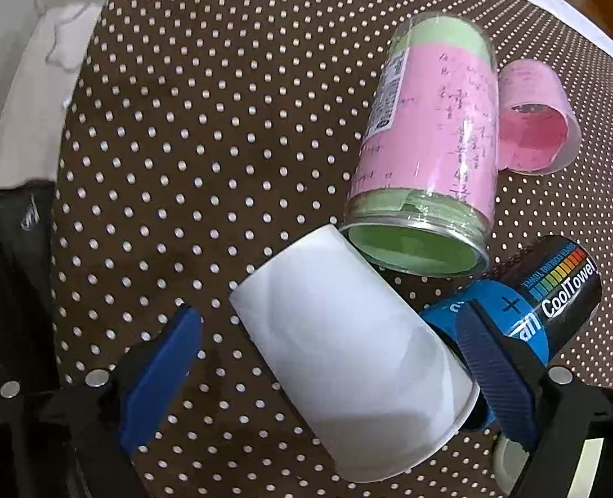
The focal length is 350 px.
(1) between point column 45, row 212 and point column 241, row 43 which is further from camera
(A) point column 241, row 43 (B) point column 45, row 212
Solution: B
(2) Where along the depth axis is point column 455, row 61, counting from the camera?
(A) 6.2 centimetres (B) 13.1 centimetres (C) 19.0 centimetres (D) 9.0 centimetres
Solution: B
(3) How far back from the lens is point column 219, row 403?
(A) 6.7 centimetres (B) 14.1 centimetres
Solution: B
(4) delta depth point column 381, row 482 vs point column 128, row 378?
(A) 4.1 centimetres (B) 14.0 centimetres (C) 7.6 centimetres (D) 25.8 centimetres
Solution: C
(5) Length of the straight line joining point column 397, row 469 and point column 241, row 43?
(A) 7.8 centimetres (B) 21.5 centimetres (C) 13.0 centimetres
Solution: B
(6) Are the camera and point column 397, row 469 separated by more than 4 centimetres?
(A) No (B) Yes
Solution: B
